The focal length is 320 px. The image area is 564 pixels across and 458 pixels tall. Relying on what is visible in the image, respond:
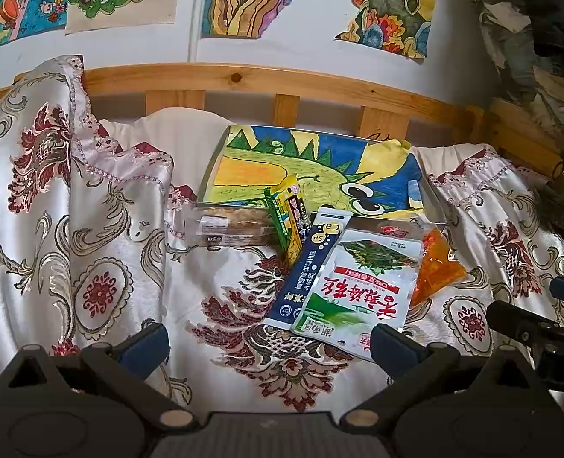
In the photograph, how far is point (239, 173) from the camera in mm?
517

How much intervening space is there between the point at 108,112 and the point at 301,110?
401 millimetres

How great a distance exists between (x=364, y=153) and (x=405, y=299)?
37.9 centimetres

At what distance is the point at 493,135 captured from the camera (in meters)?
0.66

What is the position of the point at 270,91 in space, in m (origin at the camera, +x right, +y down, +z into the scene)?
(-0.020, -0.272, 0.581)

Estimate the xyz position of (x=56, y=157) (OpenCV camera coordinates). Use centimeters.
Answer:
(-23.5, -8.0, 26.5)

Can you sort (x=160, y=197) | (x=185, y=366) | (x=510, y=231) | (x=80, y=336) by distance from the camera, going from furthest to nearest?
(x=510, y=231)
(x=160, y=197)
(x=185, y=366)
(x=80, y=336)

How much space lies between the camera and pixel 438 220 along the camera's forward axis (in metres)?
0.43

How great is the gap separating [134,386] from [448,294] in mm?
341

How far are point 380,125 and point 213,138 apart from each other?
36.5 cm

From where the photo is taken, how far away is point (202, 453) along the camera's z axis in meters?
0.04

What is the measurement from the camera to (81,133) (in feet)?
1.37

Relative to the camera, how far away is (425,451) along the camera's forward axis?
44mm

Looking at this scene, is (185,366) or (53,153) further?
(53,153)

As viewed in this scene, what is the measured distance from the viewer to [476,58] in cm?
64.0

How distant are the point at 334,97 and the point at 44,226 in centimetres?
56.5

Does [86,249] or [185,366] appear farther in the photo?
[86,249]

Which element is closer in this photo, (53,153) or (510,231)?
(53,153)

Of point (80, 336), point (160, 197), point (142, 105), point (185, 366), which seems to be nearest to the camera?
point (80, 336)

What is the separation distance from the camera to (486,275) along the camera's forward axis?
0.33 m

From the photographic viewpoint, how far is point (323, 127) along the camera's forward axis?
25.90 inches

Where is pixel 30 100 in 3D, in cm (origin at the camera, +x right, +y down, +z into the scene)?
(-34.8, -18.9, 31.2)

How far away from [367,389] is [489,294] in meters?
0.20
